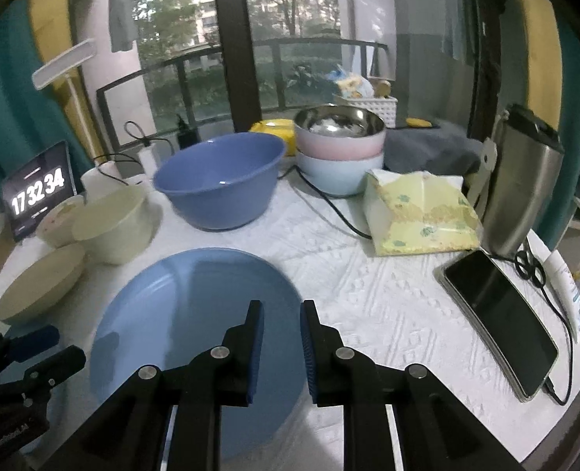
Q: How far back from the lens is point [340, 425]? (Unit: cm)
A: Estimated at 12.1 centimeters.
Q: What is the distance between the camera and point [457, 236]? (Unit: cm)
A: Around 20.5 centimeters.
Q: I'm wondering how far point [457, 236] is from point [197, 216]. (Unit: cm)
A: 27.7 centimeters
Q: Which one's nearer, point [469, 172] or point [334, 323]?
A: point [334, 323]
